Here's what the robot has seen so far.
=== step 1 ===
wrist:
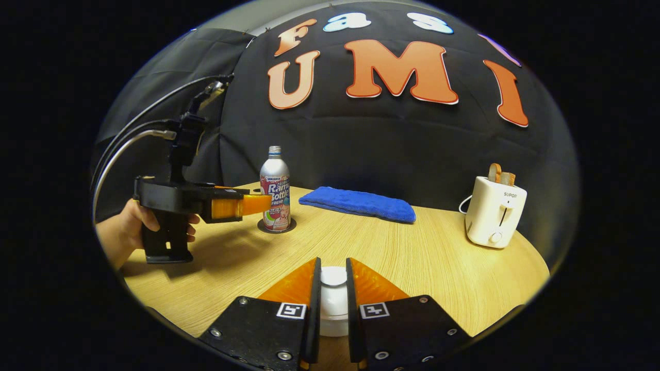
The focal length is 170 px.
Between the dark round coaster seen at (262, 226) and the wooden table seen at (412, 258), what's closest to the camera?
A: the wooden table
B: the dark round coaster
A: the wooden table
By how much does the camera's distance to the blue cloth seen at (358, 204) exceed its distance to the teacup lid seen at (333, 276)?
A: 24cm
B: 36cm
B: 36cm
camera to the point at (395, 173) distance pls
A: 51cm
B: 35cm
A: 51cm
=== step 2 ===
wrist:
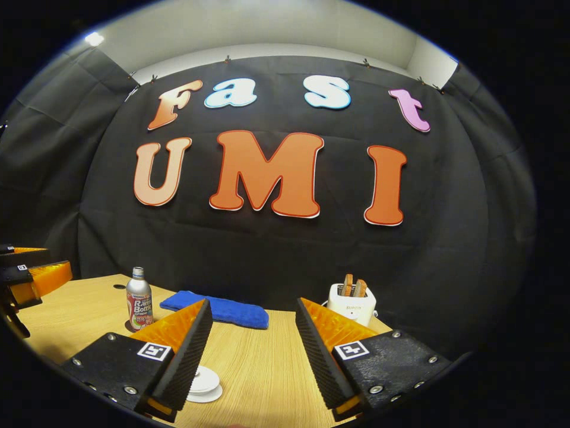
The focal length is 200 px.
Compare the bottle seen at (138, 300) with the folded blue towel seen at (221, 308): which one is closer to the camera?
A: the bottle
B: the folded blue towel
A: the bottle
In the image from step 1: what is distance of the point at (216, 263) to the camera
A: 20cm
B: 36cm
A: 20cm
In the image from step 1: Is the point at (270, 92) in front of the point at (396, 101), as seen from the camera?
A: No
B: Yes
A: No
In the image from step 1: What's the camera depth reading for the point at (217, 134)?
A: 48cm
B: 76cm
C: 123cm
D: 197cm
B: 76cm
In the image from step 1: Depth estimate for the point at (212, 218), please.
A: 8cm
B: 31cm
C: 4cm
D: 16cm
D: 16cm
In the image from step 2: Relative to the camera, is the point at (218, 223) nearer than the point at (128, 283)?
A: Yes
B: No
B: No
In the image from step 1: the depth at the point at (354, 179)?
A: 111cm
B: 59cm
B: 59cm
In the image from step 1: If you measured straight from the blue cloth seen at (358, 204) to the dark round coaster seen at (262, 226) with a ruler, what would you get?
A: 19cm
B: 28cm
B: 28cm
